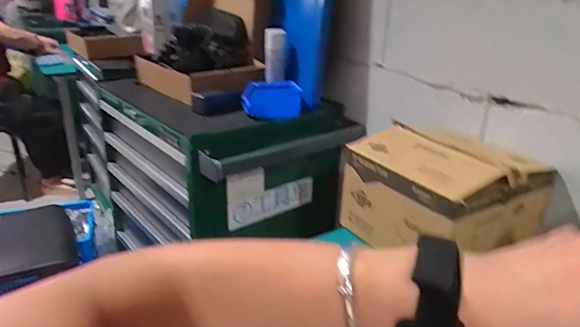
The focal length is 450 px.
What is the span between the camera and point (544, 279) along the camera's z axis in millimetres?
238

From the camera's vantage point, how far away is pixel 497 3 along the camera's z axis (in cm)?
81.1

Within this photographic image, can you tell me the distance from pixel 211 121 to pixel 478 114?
2.128 feet

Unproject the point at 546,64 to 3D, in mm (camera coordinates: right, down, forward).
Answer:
(426, -164, 753)

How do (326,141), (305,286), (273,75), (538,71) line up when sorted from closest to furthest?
1. (305,286)
2. (538,71)
3. (326,141)
4. (273,75)

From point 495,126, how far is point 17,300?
833mm

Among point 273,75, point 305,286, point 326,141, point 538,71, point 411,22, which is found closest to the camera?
point 305,286

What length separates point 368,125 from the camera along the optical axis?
1.116m

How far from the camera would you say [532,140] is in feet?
2.636

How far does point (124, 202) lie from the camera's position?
1.755 m

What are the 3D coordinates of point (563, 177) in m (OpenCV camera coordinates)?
(0.461, 0.023, 0.766)

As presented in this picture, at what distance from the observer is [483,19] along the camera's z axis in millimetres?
834

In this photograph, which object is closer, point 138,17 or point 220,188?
point 220,188

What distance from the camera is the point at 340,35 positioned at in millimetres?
1095

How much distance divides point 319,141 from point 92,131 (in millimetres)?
1576

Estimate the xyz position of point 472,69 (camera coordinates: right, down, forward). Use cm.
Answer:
(34.8, -17.9, 86.6)

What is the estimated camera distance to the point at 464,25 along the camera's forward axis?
2.840ft

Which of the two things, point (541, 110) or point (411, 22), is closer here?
point (541, 110)

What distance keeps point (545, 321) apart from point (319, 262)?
123 mm

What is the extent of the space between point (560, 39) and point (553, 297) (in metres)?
0.641

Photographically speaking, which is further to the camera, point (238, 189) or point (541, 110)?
point (238, 189)

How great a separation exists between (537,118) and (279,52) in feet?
2.077

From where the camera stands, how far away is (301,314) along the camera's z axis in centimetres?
27.7
